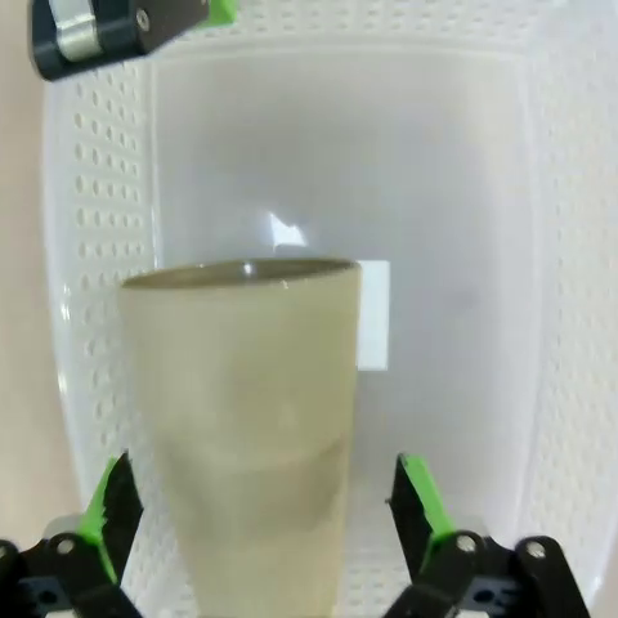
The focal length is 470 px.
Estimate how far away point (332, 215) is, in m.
0.219
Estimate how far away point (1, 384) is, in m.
0.249
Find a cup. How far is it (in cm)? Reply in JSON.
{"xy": [241, 346], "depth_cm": 11.7}
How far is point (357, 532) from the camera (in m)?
0.225
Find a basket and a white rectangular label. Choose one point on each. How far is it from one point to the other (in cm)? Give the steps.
Basket: at (456, 144), depth ≈ 20.8 cm
White rectangular label: at (374, 327), depth ≈ 21.9 cm
Offset across the image ≈ 10.1 cm
Depth offset = 21.9 - 20.8 = 1.1 cm
Total distance = √(offset across the image² + depth offset²) = √(10.1² + 1.1²) = 10.2 cm
